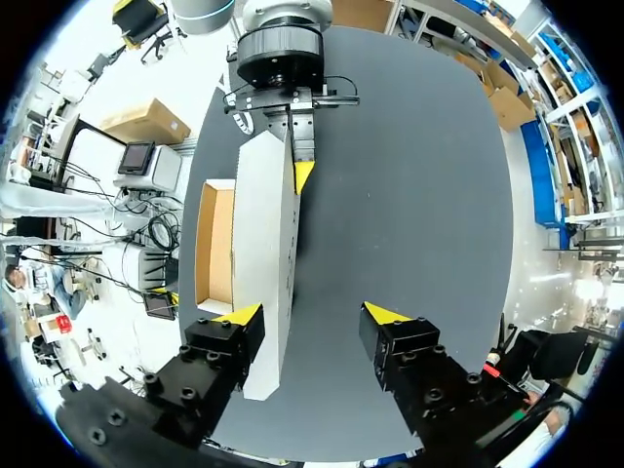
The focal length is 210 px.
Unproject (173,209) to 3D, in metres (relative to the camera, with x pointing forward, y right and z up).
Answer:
(0.950, -0.791, 0.143)

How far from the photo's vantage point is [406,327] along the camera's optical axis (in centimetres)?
7.7

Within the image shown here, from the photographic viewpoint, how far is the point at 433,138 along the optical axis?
317 mm

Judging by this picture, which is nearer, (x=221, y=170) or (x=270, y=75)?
(x=270, y=75)

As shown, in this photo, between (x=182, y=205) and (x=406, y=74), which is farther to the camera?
(x=182, y=205)

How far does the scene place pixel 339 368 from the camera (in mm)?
303

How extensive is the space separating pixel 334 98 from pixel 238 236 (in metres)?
0.160

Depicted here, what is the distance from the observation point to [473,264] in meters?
0.309

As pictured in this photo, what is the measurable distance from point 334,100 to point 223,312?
31.0cm

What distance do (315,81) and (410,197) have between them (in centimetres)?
24.2

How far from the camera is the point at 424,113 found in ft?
1.046

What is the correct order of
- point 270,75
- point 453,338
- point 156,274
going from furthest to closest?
point 156,274, point 453,338, point 270,75

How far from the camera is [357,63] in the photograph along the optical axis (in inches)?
12.70

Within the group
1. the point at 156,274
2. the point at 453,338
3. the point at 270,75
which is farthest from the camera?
the point at 156,274

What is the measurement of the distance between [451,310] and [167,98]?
2.137 metres

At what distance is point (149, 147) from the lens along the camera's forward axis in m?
0.729

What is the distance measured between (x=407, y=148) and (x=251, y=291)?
1.101ft

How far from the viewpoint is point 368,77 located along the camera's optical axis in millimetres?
321

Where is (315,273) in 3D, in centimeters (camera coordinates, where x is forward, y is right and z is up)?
(30.9, 0.2, -5.9)

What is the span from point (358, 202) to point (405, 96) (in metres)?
0.261

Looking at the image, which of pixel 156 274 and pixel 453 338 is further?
pixel 156 274

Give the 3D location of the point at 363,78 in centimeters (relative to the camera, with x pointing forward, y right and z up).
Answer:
(32.1, 10.0, 31.8)

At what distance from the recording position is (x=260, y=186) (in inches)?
5.28
